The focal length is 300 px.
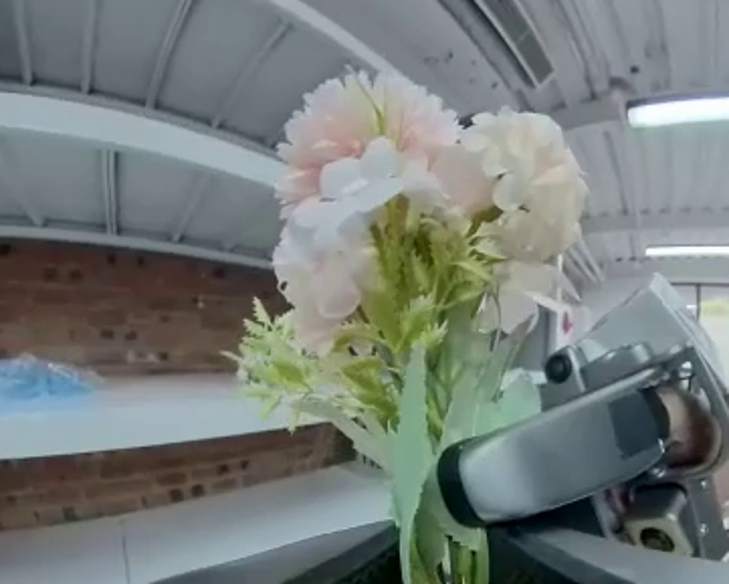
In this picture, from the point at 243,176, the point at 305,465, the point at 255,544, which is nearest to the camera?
the point at 243,176

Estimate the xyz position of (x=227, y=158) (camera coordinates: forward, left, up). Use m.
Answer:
(0.504, 0.226, 0.221)

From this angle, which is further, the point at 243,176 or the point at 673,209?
the point at 673,209

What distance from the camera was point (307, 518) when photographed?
776mm

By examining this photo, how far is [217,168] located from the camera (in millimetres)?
494

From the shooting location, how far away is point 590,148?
2054 mm

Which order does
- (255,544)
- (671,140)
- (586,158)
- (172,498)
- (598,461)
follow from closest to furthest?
1. (598,461)
2. (255,544)
3. (172,498)
4. (671,140)
5. (586,158)

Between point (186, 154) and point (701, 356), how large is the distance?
0.62 metres

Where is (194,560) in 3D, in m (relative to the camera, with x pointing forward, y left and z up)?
(0.544, 0.461, -0.603)

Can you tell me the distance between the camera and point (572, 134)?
1728mm

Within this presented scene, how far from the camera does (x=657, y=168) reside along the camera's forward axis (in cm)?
192.6

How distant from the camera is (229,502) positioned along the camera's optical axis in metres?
0.87

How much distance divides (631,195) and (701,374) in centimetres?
357.6

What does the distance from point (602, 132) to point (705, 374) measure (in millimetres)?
2697

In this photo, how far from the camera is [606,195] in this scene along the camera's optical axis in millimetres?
2557

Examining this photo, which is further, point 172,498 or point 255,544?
point 172,498

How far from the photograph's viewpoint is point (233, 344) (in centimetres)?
109.0

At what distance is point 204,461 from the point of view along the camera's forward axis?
3.080 ft

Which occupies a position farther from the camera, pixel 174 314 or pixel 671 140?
pixel 671 140

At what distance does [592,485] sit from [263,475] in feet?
4.16

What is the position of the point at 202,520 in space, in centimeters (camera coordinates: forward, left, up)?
(73.8, 52.9, -63.7)

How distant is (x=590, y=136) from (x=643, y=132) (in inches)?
15.89

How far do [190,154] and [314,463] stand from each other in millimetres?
1168
